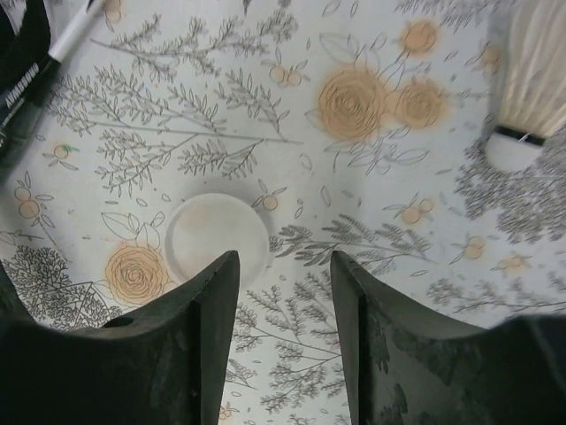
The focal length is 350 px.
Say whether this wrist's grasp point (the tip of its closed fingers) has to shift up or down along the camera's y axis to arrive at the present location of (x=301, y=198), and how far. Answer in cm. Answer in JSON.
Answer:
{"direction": "up", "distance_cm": 3.0}

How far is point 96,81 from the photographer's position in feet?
0.675

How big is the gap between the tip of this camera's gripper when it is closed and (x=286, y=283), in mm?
78

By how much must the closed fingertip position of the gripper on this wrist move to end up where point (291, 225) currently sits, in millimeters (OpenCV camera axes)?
(5, -14, 69)

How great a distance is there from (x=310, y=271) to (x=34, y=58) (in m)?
0.200

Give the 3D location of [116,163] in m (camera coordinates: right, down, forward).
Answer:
(-0.105, -0.033, 0.212)

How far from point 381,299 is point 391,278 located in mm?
140

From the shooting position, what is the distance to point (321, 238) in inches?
8.65

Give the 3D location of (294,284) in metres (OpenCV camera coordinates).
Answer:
(0.005, 0.044, 0.223)

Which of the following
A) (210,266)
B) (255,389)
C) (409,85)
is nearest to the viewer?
(210,266)

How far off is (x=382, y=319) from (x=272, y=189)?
146 mm

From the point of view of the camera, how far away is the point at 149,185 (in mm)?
214

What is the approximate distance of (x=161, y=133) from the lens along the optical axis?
0.690 feet

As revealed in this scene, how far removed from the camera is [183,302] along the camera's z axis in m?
0.090

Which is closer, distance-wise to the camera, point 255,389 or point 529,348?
point 529,348

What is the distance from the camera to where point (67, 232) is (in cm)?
21.7

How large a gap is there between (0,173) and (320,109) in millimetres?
197

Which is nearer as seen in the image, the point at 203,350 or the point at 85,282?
the point at 203,350

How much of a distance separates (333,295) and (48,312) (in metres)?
0.193

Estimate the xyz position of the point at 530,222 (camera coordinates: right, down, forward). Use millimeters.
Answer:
(156, 4, 220)

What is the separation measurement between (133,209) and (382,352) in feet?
0.615

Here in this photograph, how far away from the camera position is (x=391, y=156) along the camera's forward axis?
8.41 inches

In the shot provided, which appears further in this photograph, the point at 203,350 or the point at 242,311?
the point at 242,311

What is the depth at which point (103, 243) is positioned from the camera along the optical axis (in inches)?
8.60

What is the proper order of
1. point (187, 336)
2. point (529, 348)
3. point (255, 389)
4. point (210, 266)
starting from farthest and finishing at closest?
point (255, 389), point (210, 266), point (187, 336), point (529, 348)

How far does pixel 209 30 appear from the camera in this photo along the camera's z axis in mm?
203

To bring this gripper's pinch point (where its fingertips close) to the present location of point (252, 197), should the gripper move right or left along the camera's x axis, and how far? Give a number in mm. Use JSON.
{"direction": "left", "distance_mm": 19}
